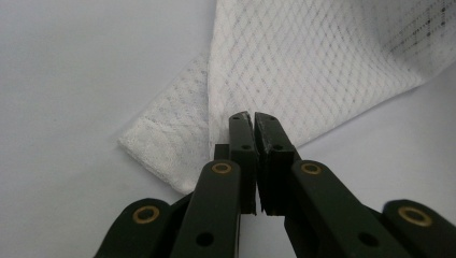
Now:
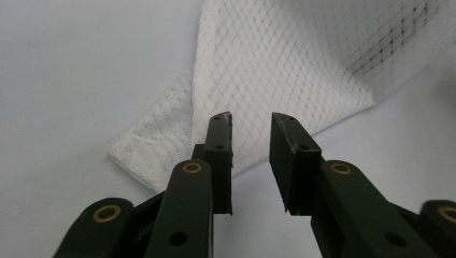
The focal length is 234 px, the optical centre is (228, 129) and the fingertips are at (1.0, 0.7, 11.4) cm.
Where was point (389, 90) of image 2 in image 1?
[441, 67]
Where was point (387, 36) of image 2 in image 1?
[438, 2]
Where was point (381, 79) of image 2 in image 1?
[428, 55]
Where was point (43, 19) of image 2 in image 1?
out of view
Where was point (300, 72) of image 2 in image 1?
[330, 49]
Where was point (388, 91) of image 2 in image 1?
[439, 69]
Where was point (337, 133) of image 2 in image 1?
[375, 119]
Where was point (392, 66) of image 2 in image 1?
[442, 40]
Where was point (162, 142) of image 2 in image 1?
[179, 129]
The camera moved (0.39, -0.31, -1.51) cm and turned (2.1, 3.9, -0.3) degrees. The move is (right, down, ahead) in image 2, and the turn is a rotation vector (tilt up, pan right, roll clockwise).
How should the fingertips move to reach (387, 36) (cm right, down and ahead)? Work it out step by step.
In image 1: (438, 2)
Lens distortion: small, but the shift is too small to rely on once the turn is undone
Depth ≈ 16.7 cm
Right of the camera ≈ 11.5 cm
Down from the camera ≈ -6.7 cm
From the fingertips = (right, down, depth) - fingertips = (11.5, -6.7, 16.7) - (1.0, 0.7, 11.4) = (10.5, -7.4, 5.3) cm
Is that point where the fingertips would close? no
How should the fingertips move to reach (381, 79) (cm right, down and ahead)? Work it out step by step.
In image 1: (428, 55)
Lens distortion: small
Corrected for the turn = (428, 55) rotated by (-2.1, -3.9, 0.3) degrees = (400, 69)
Shift in x = 400 - 381 = 19 px
Pixels from centre = 400 - 228 = 172 px
Depth = (focal length · move right - pixels from centre · move ahead) / shift = (234 · 0.39 - 172 · (-1.51)) / 19 = (91.26 - (-259.72)) / 19 = 350.98 / 19 = 18.5 cm
Right of the camera = (x - centre x) · depth / focal length = (381 - 228) · 18.5 / 234 = 12.1 cm
Down from the camera = (y - centre y) · depth / focal length = (79 - 129) · 18.5 / 234 = -4.0 cm
From the fingertips = (right, down, depth) - fingertips = (12.1, -4.0, 18.5) - (1.0, 0.7, 11.4) = (11.1, -4.7, 7.1) cm
Is that point where the fingertips would close? no
